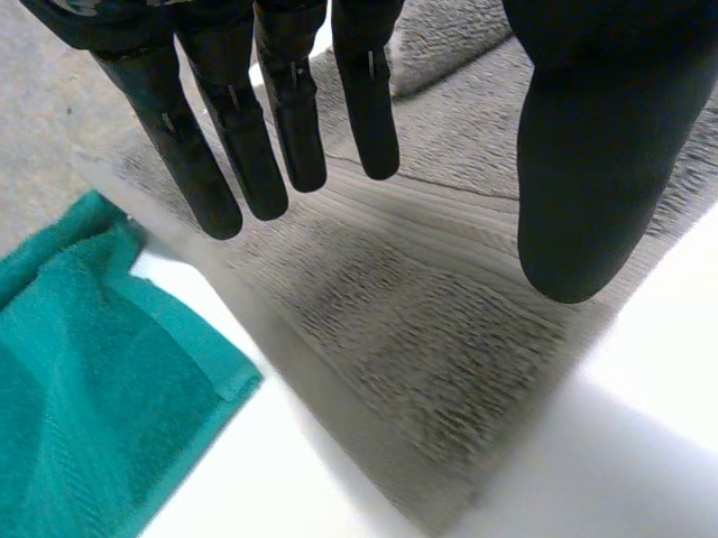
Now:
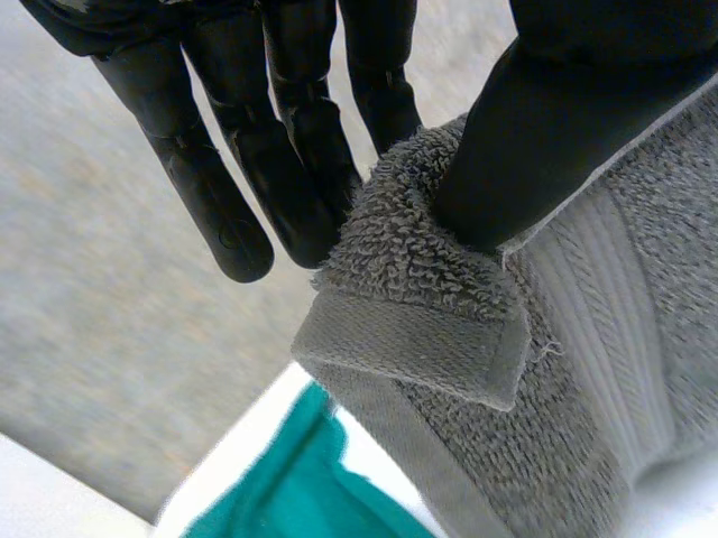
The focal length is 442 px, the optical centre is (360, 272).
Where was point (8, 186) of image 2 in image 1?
out of view
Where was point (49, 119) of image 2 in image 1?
out of view
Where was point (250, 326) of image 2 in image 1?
[46, 141]
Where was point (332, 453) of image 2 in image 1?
[113, 259]
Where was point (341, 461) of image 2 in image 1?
[124, 268]
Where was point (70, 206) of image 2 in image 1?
out of view
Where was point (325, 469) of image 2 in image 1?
[89, 268]
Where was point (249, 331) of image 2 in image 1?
[45, 147]
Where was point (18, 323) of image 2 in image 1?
out of view
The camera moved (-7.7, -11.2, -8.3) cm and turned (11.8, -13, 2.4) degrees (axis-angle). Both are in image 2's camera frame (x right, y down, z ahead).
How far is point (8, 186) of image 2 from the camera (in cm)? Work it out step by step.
Match in image 1: out of view, so can't triangulate
Depth by eye ≈ 55.8 cm
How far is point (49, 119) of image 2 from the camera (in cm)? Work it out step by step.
Match in image 1: out of view, so can't triangulate
Depth by eye ≈ 56.8 cm
